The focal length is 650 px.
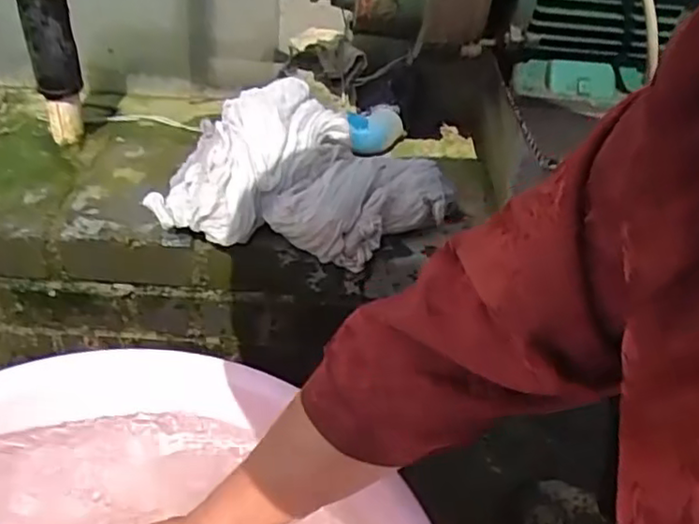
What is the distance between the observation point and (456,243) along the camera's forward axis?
1.090 feet

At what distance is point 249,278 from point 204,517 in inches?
9.35

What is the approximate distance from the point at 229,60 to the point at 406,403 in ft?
1.86

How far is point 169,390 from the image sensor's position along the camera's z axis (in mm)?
524

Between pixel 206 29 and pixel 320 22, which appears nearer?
pixel 206 29

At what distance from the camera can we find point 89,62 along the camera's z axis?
29.50 inches

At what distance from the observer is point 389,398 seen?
13.31 inches

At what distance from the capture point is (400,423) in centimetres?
34.0

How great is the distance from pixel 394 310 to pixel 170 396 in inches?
10.47

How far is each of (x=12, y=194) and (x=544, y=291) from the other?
19.74 inches

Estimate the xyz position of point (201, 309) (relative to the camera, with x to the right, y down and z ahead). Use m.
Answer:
(-0.137, 0.044, 0.598)

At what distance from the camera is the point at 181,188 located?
1.755 ft

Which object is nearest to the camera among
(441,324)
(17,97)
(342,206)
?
(441,324)

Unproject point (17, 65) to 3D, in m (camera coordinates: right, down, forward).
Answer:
(-0.395, -0.233, 0.762)

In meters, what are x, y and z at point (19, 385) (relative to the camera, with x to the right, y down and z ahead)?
(-0.255, 0.095, 0.495)

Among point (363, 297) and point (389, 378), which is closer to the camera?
point (389, 378)

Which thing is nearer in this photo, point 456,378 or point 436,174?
point 456,378

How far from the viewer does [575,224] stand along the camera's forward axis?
27.3 centimetres

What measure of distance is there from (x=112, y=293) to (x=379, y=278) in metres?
0.24

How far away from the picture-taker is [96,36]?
693 millimetres

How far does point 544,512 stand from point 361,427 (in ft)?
1.03

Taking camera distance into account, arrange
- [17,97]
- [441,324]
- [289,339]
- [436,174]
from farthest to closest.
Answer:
[17,97], [289,339], [436,174], [441,324]

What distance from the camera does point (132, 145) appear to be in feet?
2.17
